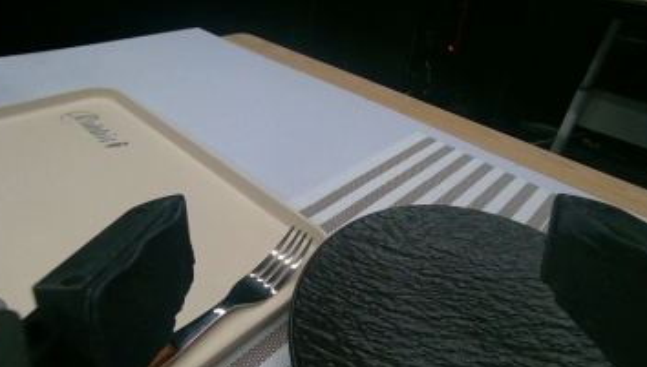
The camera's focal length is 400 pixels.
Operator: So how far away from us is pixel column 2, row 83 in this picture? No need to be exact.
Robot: 48 cm
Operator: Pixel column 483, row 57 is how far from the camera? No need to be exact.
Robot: 167 cm
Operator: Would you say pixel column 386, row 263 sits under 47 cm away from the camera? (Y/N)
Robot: Y
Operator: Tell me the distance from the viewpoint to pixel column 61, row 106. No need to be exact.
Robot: 43 cm
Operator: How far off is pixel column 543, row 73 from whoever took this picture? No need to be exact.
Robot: 154 cm
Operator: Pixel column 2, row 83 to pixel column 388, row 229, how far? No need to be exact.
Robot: 49 cm
